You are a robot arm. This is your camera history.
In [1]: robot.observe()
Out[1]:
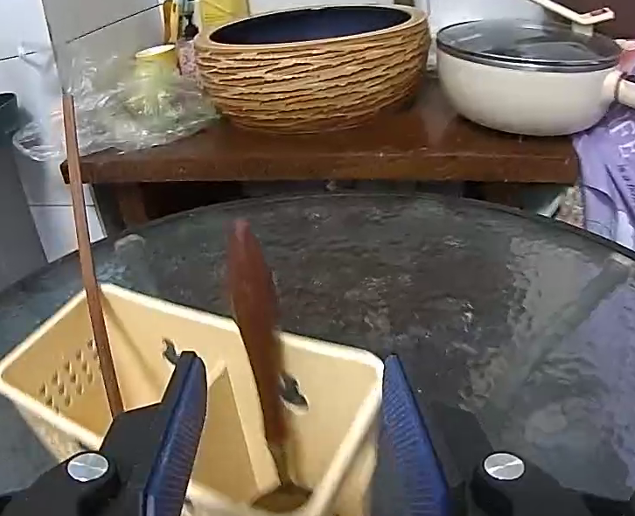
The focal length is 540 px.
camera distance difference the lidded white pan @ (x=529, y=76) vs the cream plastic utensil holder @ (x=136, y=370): 14.5 in
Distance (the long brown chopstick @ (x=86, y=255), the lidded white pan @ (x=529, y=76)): 23.0 in
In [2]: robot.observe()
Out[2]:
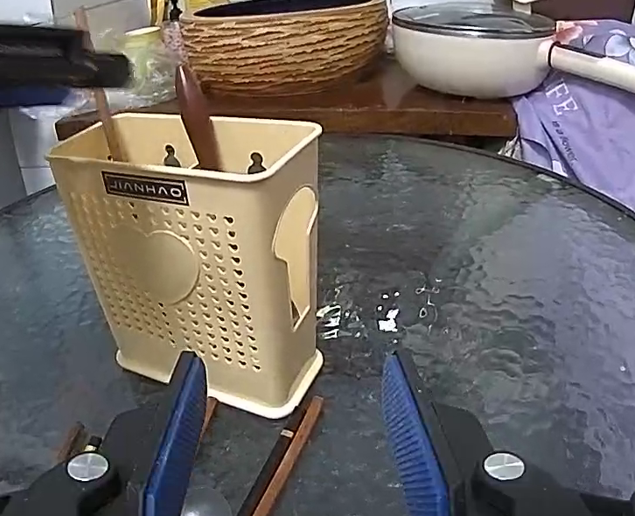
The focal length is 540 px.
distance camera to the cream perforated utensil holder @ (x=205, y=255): 10.0 in
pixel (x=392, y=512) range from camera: 9.8 in
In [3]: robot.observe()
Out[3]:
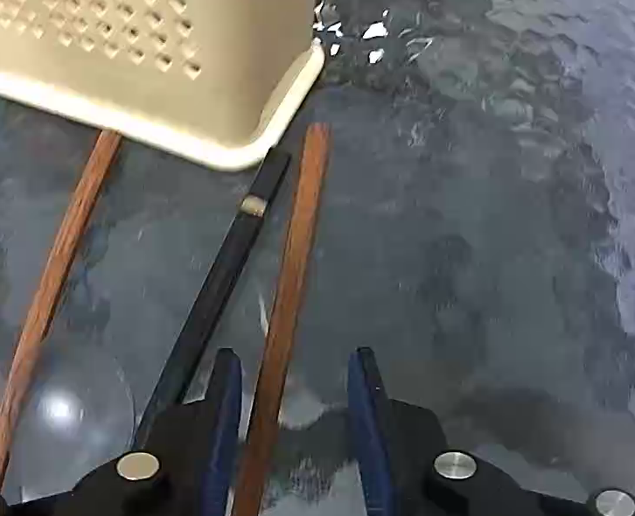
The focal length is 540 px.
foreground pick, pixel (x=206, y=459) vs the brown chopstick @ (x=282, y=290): pixel (x=206, y=459)
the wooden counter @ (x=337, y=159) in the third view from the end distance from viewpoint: 27.9 in
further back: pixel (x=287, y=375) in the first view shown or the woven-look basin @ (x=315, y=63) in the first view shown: the woven-look basin @ (x=315, y=63) in the first view shown
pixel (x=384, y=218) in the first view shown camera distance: 22.4 in
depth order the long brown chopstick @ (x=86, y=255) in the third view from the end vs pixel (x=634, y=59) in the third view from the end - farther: pixel (x=634, y=59) in the third view from the end
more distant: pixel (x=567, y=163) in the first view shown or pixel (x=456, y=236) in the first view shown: pixel (x=567, y=163) in the first view shown
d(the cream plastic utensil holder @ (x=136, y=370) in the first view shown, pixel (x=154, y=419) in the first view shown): 6.5 in
